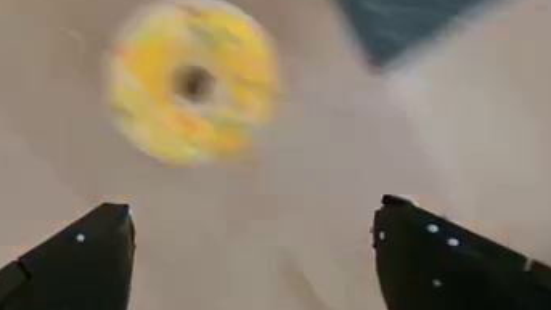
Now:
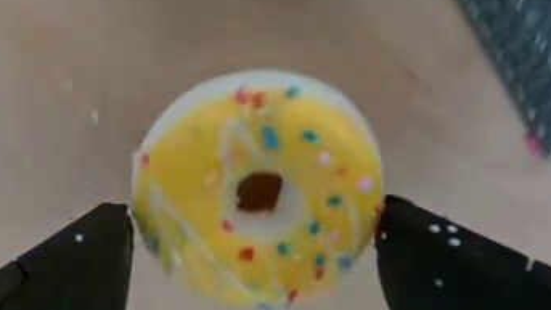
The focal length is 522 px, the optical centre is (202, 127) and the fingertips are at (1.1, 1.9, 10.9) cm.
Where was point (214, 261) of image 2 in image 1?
[171, 127]
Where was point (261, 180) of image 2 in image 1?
[198, 73]
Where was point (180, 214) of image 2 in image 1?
[146, 93]
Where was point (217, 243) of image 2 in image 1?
[172, 114]
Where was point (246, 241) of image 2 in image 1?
[191, 114]
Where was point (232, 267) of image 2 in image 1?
[182, 132]
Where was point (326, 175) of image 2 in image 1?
[242, 71]
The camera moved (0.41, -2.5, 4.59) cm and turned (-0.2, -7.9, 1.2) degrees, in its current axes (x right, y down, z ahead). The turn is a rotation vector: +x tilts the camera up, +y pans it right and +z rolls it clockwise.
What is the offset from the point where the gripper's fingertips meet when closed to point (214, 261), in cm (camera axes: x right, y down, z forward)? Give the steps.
In image 1: (171, 127)
Lens distortion: small
With the camera's turn undone = (171, 127) rotated by (0.2, 7.9, -1.2) degrees = (243, 125)
Parallax in y = 125 − 261 = -136 px
Pixels from centre = 125 − 127 = -2 px
Depth = (focal length × move down − pixels from centre × move ahead) ÷ parallax = (522 × (-2.5) − (-2) × 4.59) ÷ (-136) = (-1305 − (-9.18)) ÷ (-136) = -1295.82 ÷ (-136) = 9.5 cm
Right of the camera = (x − centre x) × depth ÷ focal length = (214 − 202) × 9.5 ÷ 522 = 0.2 cm
Down from the camera = (y − centre y) × depth ÷ focal length = (261 − 127) × 9.5 ÷ 522 = 2.4 cm
From the fingertips = (right, down, depth) − fingertips = (0.2, 2.4, 9.5) − (1.1, 1.9, 10.9) = (-0.9, 0.5, -1.4) cm
If I closed now, would that point be between the fingertips? yes
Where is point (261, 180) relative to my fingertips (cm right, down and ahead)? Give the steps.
In image 1: (198, 73)
Lens distortion: small
With the camera's turn undone = (198, 73) rotated by (0.2, 7.9, -1.2) degrees = (269, 70)
Parallax in y = 70 − 180 = -110 px
Pixels from centre = 70 − 127 = -57 px
Depth = (focal length × move down − pixels from centre × move ahead) ÷ parallax = (522 × (-2.5) − (-57) × 4.59) ÷ (-110) = (-1305 − (-261.63)) ÷ (-110) = -1043.37 ÷ (-110) = 9.5 cm
Right of the camera = (x − centre x) × depth ÷ focal length = (261 − 202) × 9.5 ÷ 522 = 1.1 cm
Down from the camera = (y − centre y) × depth ÷ focal length = (180 − 127) × 9.5 ÷ 522 = 1.0 cm
From the fingertips = (right, down, depth) − fingertips = (1.1, 1.0, 9.5) − (1.1, 1.9, 10.9) = (0.0, -0.9, -1.4) cm
If I closed now, would that point be between the fingertips? maybe
